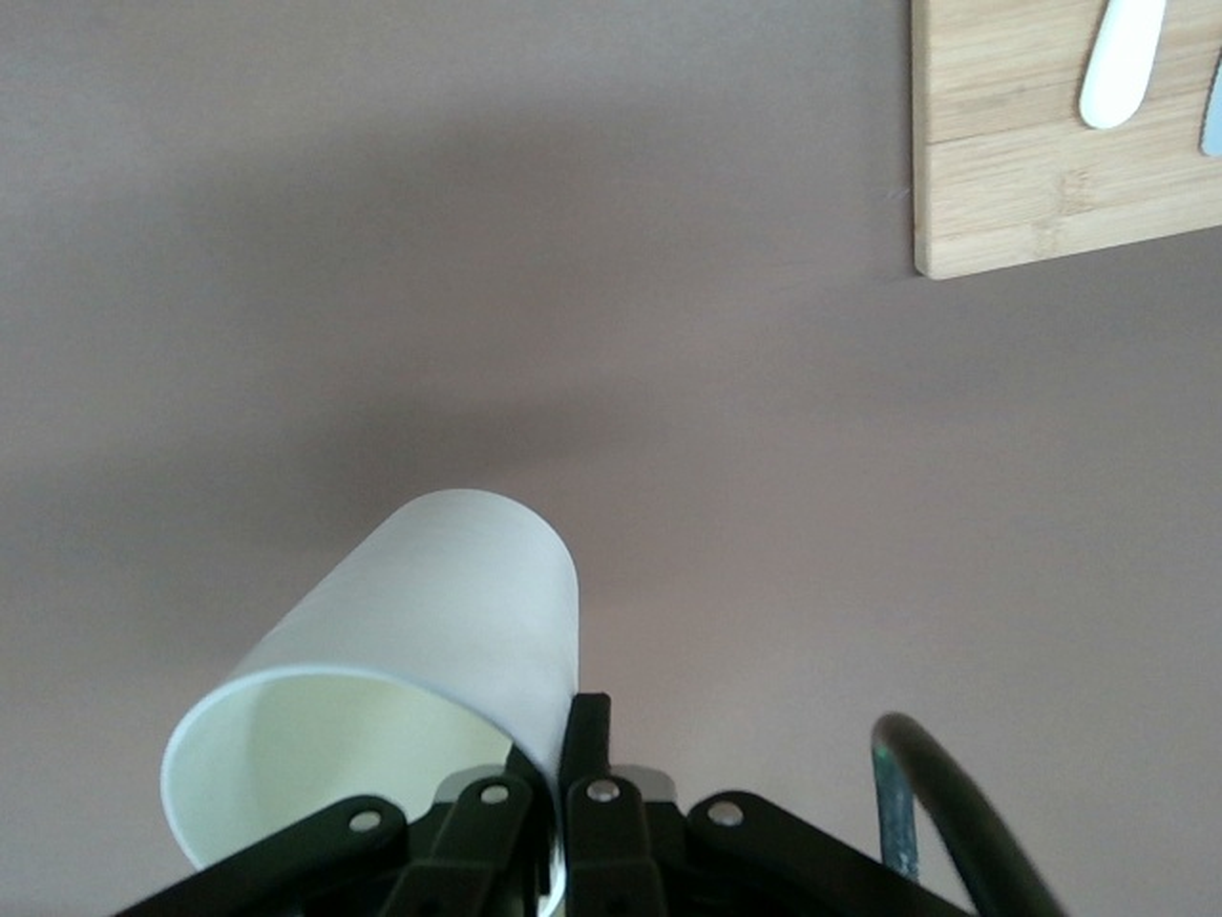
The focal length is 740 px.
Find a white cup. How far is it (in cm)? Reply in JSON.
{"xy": [426, 660], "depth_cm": 14.2}
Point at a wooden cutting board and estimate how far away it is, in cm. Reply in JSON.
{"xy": [1016, 182], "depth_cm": 29.1}
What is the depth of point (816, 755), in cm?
46.7
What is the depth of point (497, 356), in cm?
33.6
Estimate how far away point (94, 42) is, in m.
0.274
